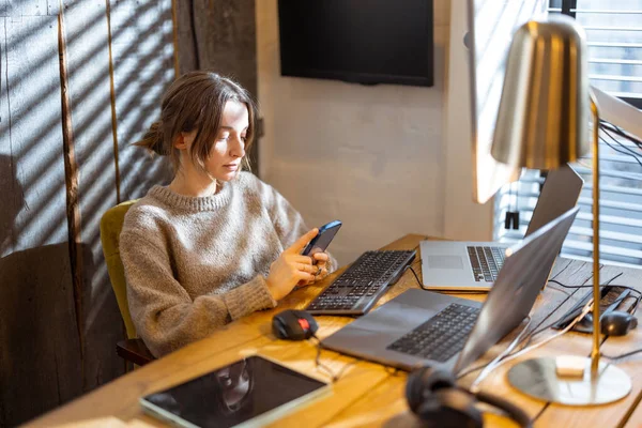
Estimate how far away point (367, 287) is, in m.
1.93
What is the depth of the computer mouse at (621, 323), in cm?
166.6
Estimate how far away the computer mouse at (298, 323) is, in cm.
164.3
